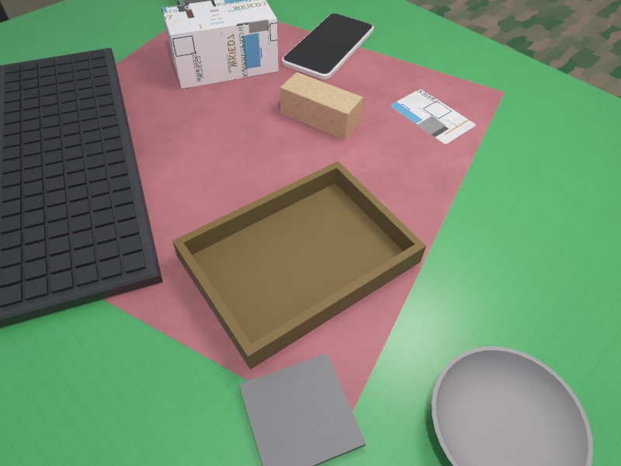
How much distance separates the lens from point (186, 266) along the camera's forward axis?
15.70 inches

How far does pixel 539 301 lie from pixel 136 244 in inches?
13.61

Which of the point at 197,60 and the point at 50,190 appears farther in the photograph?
the point at 197,60

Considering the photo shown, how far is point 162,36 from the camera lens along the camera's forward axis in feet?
2.101

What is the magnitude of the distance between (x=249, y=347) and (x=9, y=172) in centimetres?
30.2

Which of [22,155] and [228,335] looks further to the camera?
[22,155]

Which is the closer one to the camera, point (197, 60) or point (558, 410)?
point (558, 410)

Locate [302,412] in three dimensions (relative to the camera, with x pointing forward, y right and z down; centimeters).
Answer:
(33.6, -0.6, 12.6)

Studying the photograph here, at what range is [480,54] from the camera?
63.6cm

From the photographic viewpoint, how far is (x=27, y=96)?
52.6 cm

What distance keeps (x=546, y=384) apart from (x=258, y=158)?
1.085ft

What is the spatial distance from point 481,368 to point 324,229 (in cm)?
17.6

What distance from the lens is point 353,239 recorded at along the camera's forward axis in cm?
43.4

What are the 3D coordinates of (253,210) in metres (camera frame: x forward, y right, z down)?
(0.428, -0.051, -0.021)

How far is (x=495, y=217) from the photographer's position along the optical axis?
1.509ft

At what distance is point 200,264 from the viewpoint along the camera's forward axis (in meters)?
0.413

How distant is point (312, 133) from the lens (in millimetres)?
528
